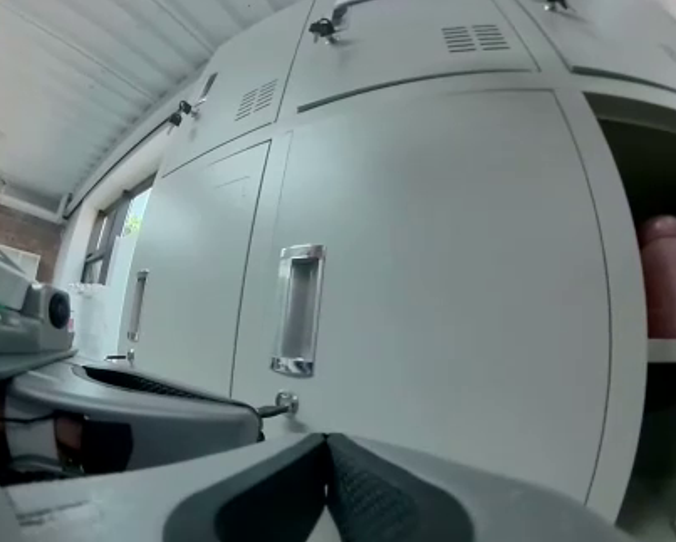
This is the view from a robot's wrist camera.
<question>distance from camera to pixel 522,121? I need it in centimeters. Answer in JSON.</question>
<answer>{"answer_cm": 17.4}</answer>
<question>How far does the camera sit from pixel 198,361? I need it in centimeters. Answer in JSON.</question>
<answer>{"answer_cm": 23.6}</answer>
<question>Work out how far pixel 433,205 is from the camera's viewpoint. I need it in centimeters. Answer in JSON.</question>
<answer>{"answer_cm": 18.5}</answer>
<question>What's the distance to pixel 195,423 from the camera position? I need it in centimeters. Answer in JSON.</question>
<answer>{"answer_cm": 7.6}</answer>
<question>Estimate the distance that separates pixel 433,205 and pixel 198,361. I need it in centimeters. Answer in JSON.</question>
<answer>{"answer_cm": 26.7}</answer>
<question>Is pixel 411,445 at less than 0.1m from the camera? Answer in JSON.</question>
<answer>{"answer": false}</answer>
